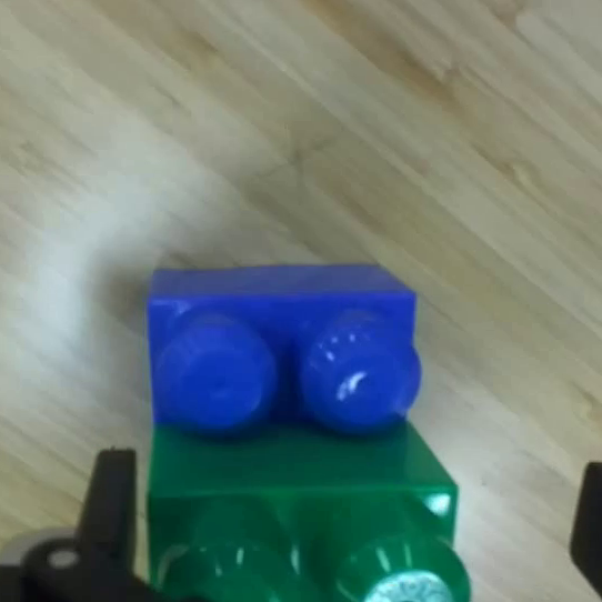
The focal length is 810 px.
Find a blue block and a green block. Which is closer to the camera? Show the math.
Blue block: at (282, 339), depth ≈ 17.6 cm
Green block: at (301, 517), depth ≈ 15.6 cm
Compare the depths: 15.6 < 17.6
Answer: green block
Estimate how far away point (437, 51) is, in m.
0.202
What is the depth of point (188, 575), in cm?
14.5
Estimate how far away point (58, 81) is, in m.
0.202
